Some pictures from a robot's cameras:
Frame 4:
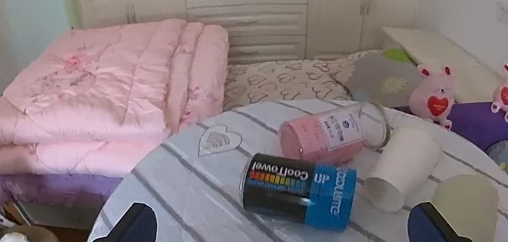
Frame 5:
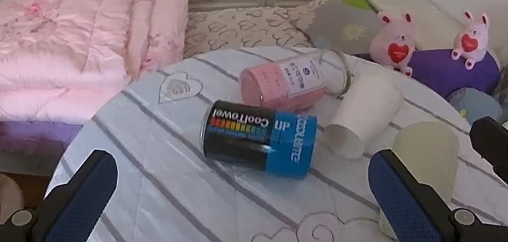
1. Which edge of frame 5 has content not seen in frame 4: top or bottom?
Bottom
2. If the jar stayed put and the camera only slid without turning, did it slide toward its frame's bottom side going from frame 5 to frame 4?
No
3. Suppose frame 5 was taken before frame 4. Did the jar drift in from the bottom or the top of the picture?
The top
